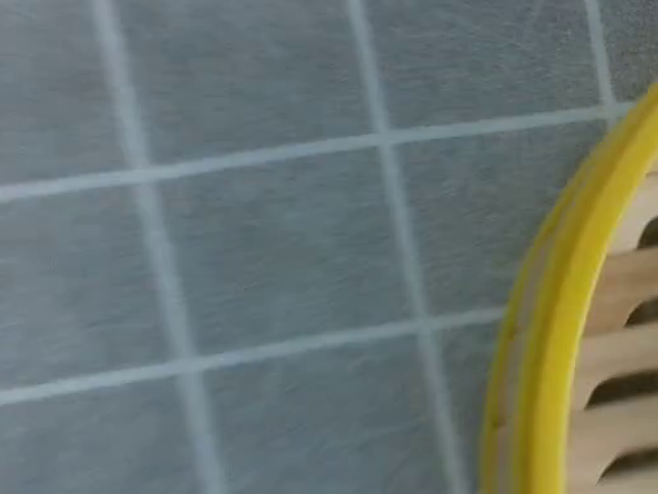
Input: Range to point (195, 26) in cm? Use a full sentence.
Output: The z-distance from the camera to point (195, 26) is 25.0 cm.
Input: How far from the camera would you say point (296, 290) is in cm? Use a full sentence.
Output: From where the picture was taken, point (296, 290) is about 24.6 cm away.
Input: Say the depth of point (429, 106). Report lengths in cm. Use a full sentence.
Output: Point (429, 106) has a depth from the camera of 24.9 cm.
